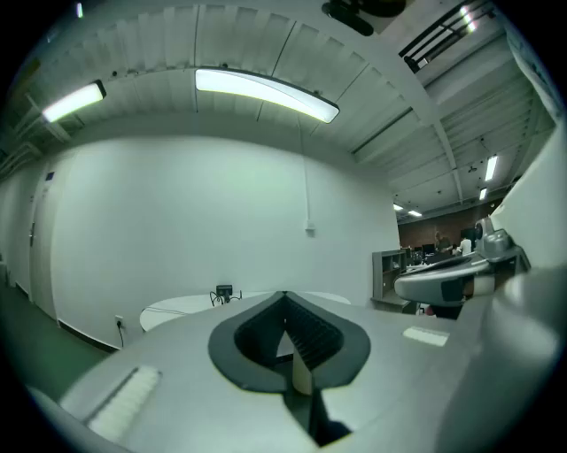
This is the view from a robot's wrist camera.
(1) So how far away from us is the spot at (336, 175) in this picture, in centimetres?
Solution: 157.4 centimetres
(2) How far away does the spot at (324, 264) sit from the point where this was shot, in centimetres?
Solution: 123.6 centimetres
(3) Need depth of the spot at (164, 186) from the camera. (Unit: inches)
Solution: 34.8 inches
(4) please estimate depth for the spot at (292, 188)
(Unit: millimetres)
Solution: 1292 millimetres
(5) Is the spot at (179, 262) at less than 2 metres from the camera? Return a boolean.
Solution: True
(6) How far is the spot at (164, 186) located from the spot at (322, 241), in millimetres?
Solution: 1531 millimetres
